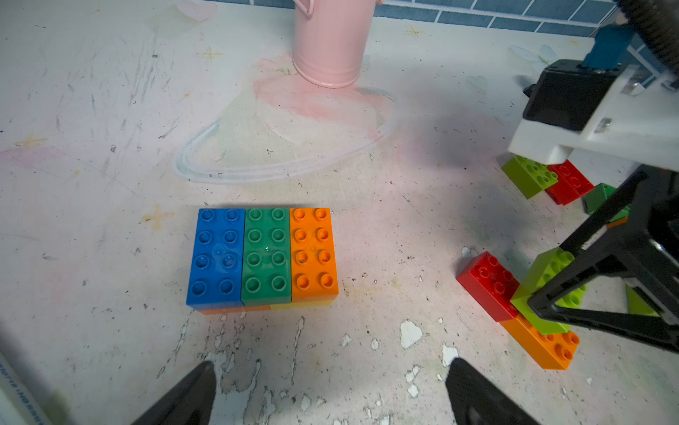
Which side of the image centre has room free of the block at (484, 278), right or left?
Left.
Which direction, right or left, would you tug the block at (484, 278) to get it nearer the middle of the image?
Left.
